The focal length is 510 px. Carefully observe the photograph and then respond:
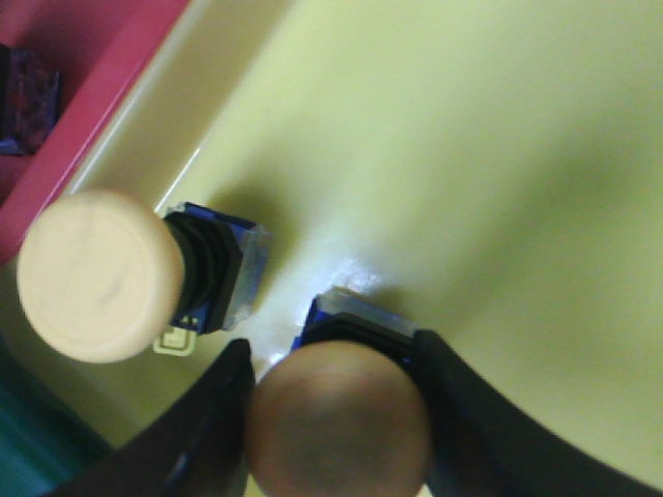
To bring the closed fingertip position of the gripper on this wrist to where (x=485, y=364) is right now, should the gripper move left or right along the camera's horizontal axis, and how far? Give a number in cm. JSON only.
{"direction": "right", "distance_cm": 4.9}

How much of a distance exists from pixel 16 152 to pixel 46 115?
0.69 inches

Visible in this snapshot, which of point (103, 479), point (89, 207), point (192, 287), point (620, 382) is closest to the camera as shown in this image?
point (103, 479)

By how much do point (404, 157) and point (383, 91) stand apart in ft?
0.081

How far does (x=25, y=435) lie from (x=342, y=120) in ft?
0.434

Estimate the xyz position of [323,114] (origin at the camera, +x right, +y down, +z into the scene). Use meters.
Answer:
(-0.002, -0.044, 0.183)

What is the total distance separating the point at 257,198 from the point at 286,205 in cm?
1.1

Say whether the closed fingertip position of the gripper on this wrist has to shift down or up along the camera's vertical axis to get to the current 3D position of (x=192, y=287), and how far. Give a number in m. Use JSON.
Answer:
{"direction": "up", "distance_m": 0.019}

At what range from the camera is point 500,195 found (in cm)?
17.1

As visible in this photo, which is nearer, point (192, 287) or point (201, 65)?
point (192, 287)

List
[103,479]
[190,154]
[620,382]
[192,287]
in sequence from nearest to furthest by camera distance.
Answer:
[103,479]
[192,287]
[620,382]
[190,154]

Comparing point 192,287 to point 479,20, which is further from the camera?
point 479,20

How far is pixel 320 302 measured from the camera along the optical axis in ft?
0.465

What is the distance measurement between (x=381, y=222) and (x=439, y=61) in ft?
0.191

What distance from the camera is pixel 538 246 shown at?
6.61 inches

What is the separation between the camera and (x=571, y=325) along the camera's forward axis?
16.5 centimetres

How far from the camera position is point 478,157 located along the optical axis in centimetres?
17.2

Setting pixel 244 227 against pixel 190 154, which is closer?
pixel 244 227

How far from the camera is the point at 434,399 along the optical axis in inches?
3.71

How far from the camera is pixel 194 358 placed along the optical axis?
18.7cm

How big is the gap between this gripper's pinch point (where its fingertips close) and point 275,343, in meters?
0.070

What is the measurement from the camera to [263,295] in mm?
184

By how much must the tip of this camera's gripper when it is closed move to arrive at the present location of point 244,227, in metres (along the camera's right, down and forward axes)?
(-0.030, -0.035, 0.047)

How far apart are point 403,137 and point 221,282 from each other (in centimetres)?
8.0

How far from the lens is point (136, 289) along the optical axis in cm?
11.0

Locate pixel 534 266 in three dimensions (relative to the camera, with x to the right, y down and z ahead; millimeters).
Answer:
(67, 10, 168)

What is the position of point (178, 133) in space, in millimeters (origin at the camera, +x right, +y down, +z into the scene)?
(-53, -37, 182)
